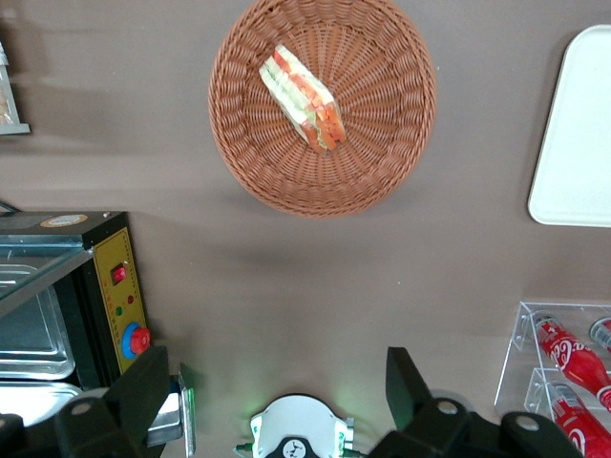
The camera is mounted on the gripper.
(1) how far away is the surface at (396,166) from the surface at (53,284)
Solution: roughly 49.6 cm
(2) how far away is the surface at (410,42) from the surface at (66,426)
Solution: roughly 49.2 cm
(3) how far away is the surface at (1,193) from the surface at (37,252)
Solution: roughly 20.1 cm
